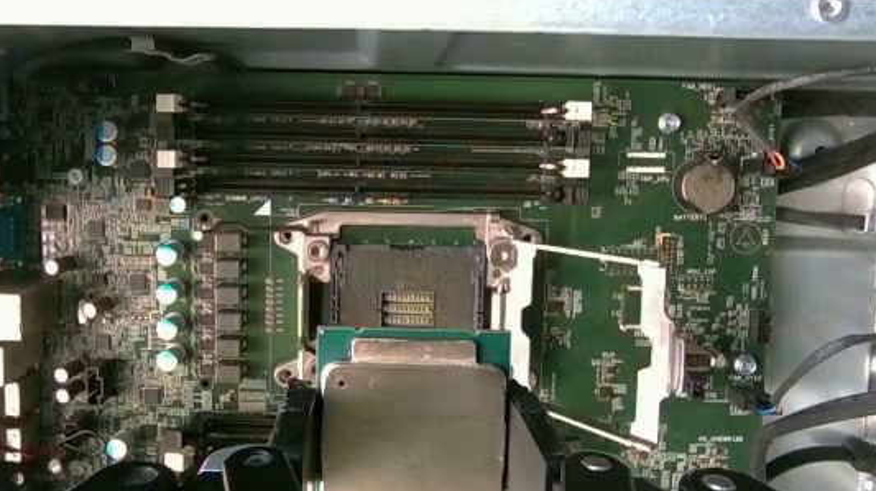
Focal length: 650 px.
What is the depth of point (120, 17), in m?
0.101
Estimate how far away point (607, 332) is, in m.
0.256
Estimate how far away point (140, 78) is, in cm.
25.1
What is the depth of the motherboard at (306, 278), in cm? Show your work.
True size ≈ 28.2 cm
Edge pixels: (52, 276), (767, 282)
Apparent size = sqrt((767 - 52)^2 + (282 - 276)^2) = 715 px
Depth = focal length * true size / apparent size = 650 * 28.2 / 715 = 25.6 cm
